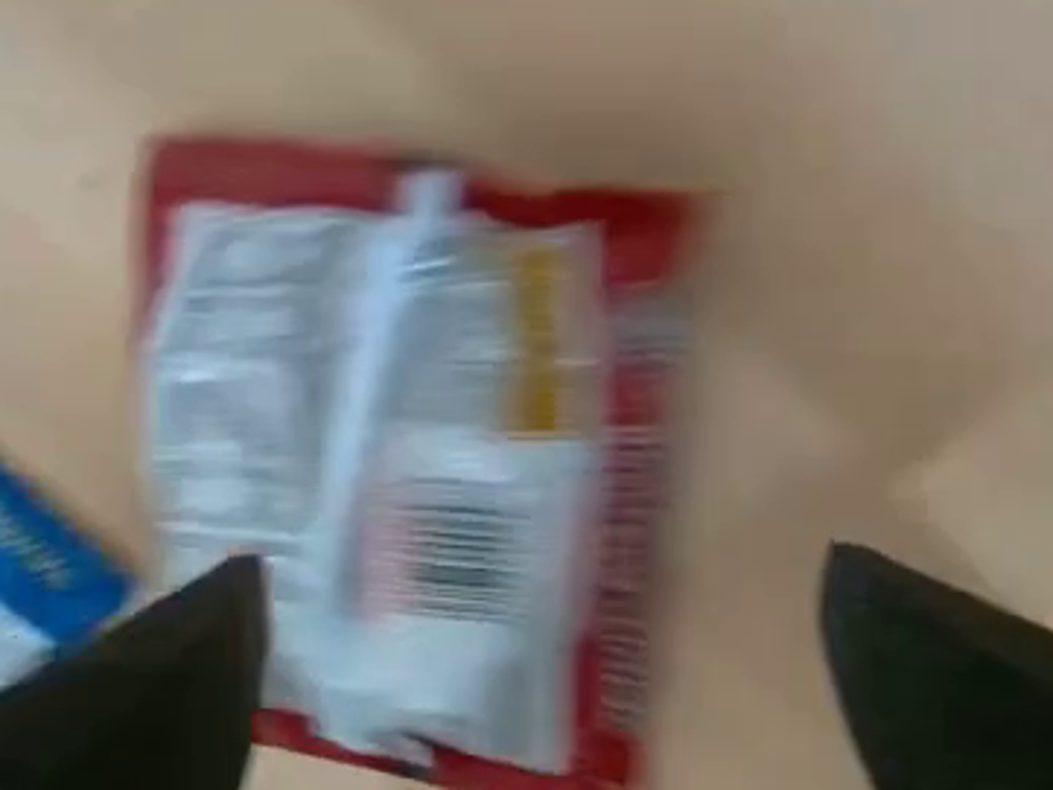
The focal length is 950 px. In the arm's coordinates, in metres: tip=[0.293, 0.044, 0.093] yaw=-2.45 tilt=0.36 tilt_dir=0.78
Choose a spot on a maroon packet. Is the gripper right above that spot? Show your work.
Maroon packet: pixel (406, 441)
Spot straight below the gripper: (685, 342)
Gap right in the picture ≈ -0.055 m
Gap up in the picture ≈ -0.021 m
Picture right, in the arm's axes = (cos(yaw), sin(yaw)) = (cos(-2.45), sin(-2.45)) = (-0.770, -0.638)
Picture up, in the arm's axes = (-sin(yaw), cos(yaw)) = (0.638, -0.770)
Move = gap right × picture right + gap up × picture up = -0.055 × (-0.770, -0.638) + (-0.021) × (0.638, -0.770) = (0.029, 0.051) m
Goal = tip + move = (0.293, 0.044) + (0.029, 0.051) = (0.322, 0.095) m
Length of the move = √(0.029² + 0.051²) = 0.059 m
Lined up (within 0.02 m)? 0.059 ≥ 0.02, so no
